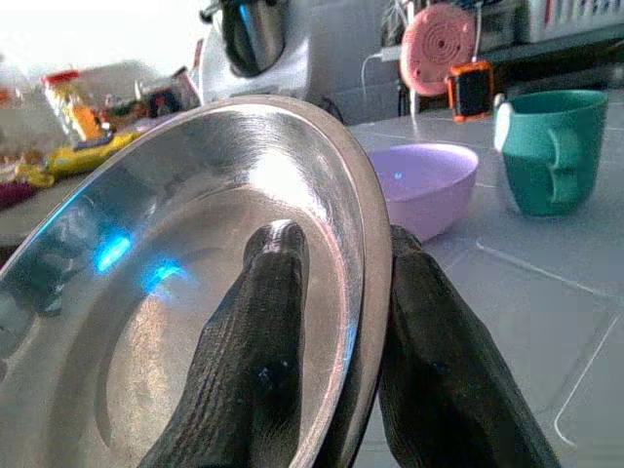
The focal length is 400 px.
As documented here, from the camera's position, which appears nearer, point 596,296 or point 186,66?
point 596,296

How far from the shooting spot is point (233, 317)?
65 millimetres

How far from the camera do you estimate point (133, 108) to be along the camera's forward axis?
106.0 centimetres

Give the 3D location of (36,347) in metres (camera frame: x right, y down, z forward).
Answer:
(-0.109, 0.048, 0.157)

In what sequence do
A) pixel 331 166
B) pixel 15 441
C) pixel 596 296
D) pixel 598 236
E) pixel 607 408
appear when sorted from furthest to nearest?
pixel 598 236, pixel 596 296, pixel 607 408, pixel 15 441, pixel 331 166

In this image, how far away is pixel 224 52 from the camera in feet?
2.786

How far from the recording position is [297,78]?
33.52 inches

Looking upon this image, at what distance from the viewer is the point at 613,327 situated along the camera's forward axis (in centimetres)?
21.6

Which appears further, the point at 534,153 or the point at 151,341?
the point at 534,153

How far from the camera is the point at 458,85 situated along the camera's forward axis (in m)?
0.633

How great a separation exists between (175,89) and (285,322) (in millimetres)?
1170

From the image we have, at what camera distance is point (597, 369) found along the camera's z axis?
7.63 inches

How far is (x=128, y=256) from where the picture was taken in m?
0.175

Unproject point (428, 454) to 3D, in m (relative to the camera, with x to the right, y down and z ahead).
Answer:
(0.018, 0.035, 0.060)

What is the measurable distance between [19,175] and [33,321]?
0.883 m

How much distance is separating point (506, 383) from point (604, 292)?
0.232 metres

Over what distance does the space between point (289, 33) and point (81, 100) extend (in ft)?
1.895

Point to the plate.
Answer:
(176, 293)
